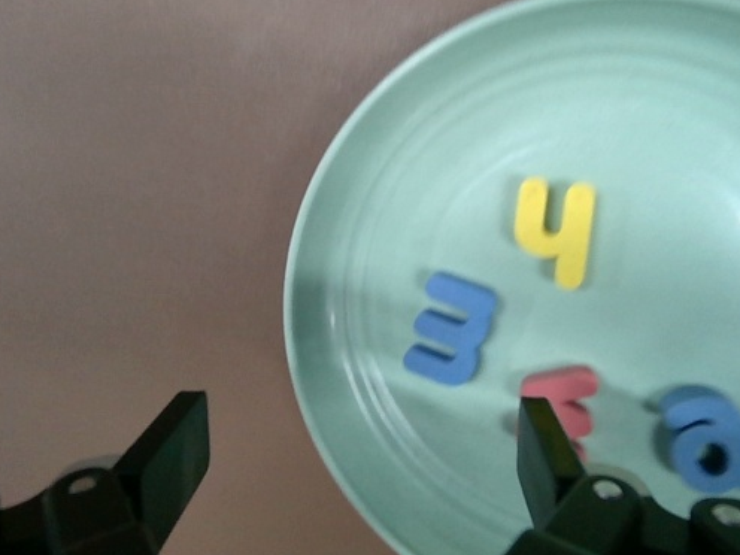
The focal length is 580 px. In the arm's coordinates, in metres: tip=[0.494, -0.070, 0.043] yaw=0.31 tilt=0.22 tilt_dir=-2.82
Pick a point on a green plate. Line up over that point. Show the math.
Green plate: at (712, 111)
Spot straight below the gripper: (398, 373)
Gap right in the image ≈ 0.100 m
Gap up in the image ≈ 0.090 m
Image right, in the arm's axes = (cos(yaw), sin(yaw)) = (cos(0.31), sin(0.31)) = (0.952, 0.305)
Image up, in the arm's axes = (-sin(yaw), cos(yaw)) = (-0.305, 0.952)
Move = gap right · image right + gap up · image up = 0.100 · (0.952, 0.305) + 0.090 · (-0.305, 0.952) = (0.068, 0.116) m
Goal = tip + move = (0.494, -0.070) + (0.068, 0.116) = (0.562, 0.046) m
Length of the move = √(0.068² + 0.116²) = 0.134 m
Lined up to begin with (within 0.02 m)? 0.134 ≥ 0.02, so no
